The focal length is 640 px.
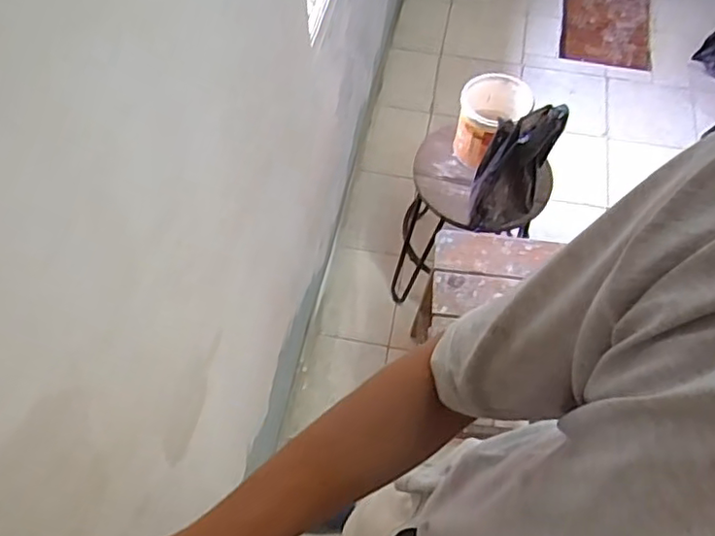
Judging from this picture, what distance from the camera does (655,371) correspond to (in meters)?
0.274

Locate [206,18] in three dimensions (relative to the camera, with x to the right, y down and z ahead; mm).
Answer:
(-279, -461, 1193)

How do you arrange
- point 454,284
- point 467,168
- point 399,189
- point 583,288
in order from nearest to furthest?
point 583,288
point 454,284
point 467,168
point 399,189

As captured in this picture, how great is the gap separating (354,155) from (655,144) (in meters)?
1.063

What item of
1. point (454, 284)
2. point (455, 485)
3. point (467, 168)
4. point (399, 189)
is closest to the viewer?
point (455, 485)

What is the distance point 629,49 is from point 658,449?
262.0 cm

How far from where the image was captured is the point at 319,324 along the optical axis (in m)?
1.860

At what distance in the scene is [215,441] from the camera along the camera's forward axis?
1.231 meters

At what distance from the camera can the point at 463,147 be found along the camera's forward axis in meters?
1.477

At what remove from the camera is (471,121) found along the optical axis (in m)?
1.437

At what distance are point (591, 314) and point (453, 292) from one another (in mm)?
945

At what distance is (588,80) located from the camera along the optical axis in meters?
2.320

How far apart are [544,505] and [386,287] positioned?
4.978ft

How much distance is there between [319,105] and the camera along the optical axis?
4.880ft

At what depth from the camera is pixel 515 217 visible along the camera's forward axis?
1.448 meters

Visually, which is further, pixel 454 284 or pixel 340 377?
pixel 340 377

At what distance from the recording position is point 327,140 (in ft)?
5.217

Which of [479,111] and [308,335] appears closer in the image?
[479,111]

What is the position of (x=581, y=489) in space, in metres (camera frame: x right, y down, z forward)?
(0.110, 0.109, 0.316)

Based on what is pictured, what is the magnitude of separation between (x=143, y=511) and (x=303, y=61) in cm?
93.1

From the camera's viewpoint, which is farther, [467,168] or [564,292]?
[467,168]

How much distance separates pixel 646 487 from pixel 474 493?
27.2cm

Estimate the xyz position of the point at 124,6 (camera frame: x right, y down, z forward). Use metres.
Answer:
(-0.384, -0.433, 1.066)
